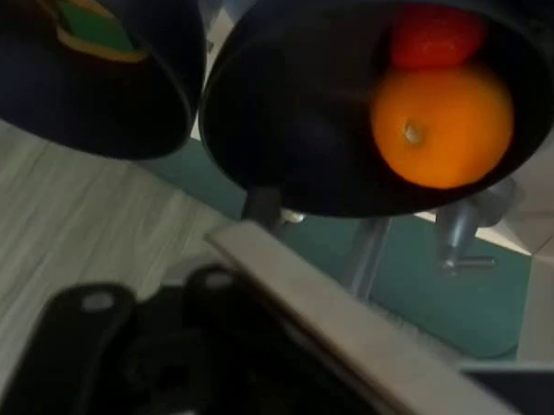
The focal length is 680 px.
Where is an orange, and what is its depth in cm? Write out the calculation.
Pixel: (442, 109)
Edges: (372, 132), (513, 122)
Size in pixels = √((513 − 372)² + (132 − 122)²) = 141 px
True size ≈ 7.2 cm
Depth = focal length × true size / size in pixels = 680 × 7.2 / 141 = 34.7 cm
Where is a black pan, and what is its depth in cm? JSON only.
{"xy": [298, 67], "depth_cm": 36.2}
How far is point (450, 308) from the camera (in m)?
1.541
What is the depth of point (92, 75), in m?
0.382
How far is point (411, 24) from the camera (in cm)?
31.6
